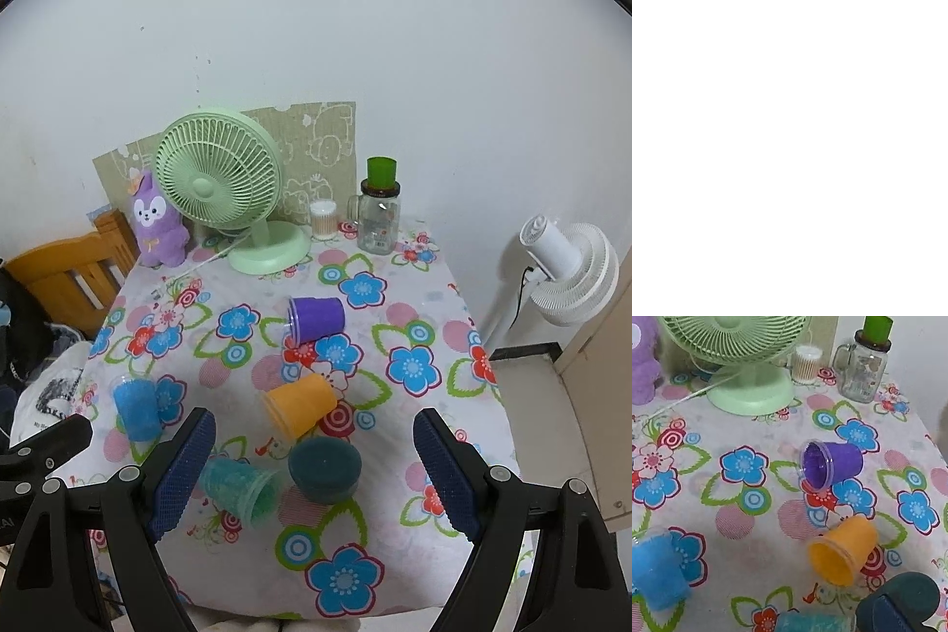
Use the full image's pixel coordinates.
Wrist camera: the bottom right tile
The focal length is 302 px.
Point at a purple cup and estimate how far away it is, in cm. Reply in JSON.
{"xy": [830, 464], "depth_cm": 39.0}
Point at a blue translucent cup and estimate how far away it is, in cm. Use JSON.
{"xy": [655, 570], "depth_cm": 31.7}
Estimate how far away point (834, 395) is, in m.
0.581
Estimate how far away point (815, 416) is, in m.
0.542
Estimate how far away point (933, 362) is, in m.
0.641
